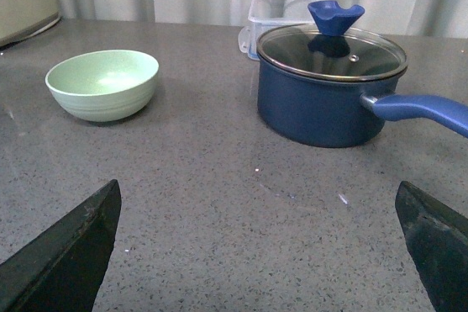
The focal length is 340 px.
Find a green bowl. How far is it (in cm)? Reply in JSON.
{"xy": [105, 85], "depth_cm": 47.7}
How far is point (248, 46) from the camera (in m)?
0.62
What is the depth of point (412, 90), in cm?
50.7
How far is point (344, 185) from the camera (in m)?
0.33
